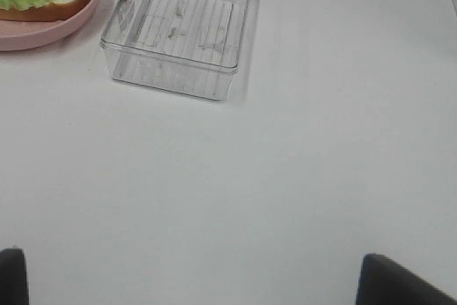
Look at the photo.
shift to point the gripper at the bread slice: Left: 0.131m and up: 0.064m
